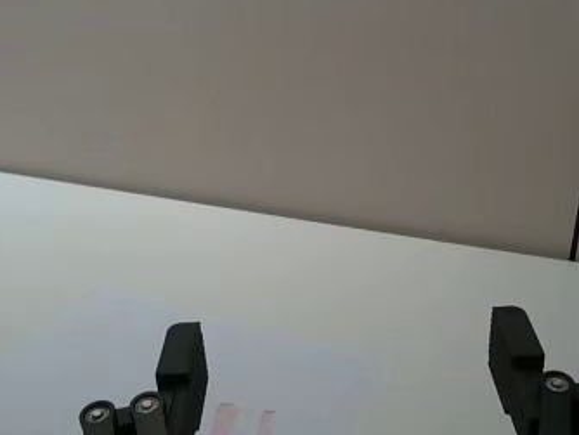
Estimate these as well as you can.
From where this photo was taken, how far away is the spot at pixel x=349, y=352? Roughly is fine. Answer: 0.44 m
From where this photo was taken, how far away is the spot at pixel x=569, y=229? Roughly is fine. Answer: 0.53 m
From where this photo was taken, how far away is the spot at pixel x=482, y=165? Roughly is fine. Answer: 0.52 m
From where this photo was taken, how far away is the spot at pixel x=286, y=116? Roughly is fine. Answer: 0.56 m
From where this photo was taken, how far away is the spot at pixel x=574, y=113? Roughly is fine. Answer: 0.48 m
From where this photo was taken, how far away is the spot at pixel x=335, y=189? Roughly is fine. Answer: 0.57 m
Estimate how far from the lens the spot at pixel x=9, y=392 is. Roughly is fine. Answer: 0.40 m
